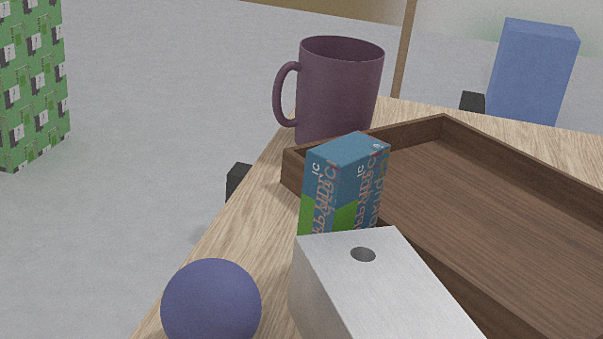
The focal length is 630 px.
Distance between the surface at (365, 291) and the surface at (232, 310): 8.5 centimetres
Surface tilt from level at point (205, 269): 8 deg
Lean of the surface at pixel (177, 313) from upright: 26 deg
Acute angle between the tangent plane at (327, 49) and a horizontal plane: 89 deg
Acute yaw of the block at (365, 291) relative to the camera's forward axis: 22 deg
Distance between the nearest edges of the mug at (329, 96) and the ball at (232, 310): 28.5 centimetres
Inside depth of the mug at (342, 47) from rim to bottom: 11.4 centimetres
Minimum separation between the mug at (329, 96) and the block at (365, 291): 23.1 centimetres
